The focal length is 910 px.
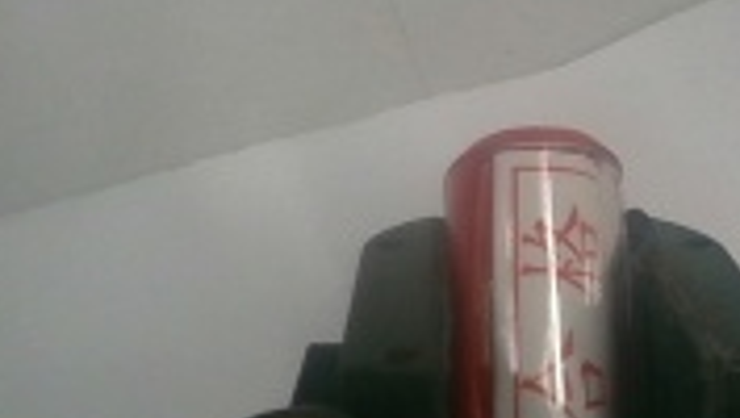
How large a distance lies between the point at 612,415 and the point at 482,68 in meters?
0.08

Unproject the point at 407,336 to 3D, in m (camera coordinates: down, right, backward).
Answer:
(0.011, 0.004, -0.081)

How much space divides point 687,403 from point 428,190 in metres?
0.08

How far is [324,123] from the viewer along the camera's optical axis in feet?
0.50

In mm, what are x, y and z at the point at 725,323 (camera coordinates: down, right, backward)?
(10, 31, -77)

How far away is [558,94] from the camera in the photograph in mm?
148

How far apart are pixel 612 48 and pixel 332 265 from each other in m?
0.06

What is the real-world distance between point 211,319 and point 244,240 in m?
0.01

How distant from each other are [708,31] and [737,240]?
0.04 metres

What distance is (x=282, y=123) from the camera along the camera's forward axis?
15.4cm

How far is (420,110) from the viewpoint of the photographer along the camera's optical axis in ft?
0.49

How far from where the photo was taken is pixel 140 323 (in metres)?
0.14

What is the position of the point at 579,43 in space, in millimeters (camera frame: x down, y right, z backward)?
(-28, 36, -155)

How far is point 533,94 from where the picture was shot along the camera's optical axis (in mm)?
149

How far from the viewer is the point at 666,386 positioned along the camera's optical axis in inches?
3.17

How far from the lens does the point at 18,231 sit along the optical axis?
0.15 meters

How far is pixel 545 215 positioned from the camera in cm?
9.2
